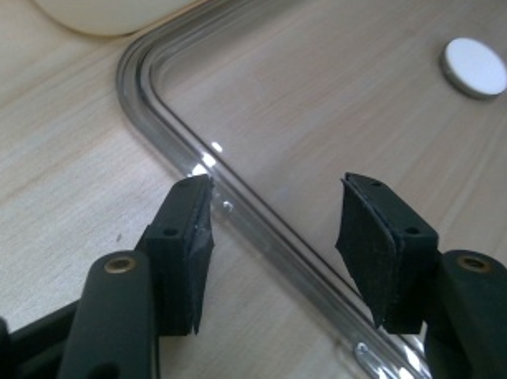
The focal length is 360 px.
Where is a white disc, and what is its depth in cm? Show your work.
Pixel: (476, 67)
Edge pixels: (447, 42), (499, 94)
Span in the image = √((499 - 447)² + (94 - 42)²) = 74 px
Actual span ≈ 3.5 cm
Depth = focal length · actual span / span in the image = 360 · 3.5 / 74 = 17.0 cm
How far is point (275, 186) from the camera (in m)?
0.128
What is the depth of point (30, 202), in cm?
10.6
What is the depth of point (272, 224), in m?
0.122
